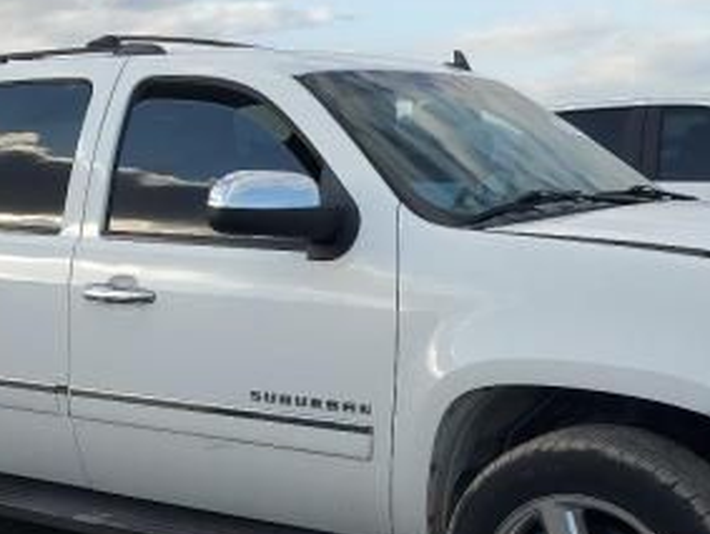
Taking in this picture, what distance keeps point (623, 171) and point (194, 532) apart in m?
1.90

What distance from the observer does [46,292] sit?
4.41m

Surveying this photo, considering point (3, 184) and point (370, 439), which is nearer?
point (370, 439)

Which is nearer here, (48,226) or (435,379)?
(435,379)

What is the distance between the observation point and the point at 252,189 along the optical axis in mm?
3668

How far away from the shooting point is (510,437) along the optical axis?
3.73 meters

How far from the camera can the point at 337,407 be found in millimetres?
3760

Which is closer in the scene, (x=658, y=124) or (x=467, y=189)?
(x=467, y=189)

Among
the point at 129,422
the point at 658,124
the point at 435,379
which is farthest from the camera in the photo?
the point at 658,124

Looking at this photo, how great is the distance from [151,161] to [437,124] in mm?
894

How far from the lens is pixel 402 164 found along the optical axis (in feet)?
12.8

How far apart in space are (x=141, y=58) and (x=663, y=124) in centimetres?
537

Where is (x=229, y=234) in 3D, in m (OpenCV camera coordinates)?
(-0.35, -0.09, 3.91)

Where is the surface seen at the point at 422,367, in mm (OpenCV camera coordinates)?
(176, 262, 3588)

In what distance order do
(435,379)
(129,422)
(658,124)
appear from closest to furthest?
1. (435,379)
2. (129,422)
3. (658,124)

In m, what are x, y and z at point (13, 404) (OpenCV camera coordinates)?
(-1.12, 0.45, 4.54)

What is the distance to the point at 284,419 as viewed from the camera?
386 centimetres

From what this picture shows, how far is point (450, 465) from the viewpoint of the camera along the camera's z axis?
12.1 ft

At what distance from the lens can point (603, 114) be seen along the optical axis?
934 centimetres

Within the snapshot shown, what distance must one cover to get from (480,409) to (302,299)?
0.59 m

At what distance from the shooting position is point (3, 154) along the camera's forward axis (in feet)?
15.5

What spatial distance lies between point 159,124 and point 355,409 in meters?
1.21

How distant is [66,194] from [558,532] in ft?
6.63
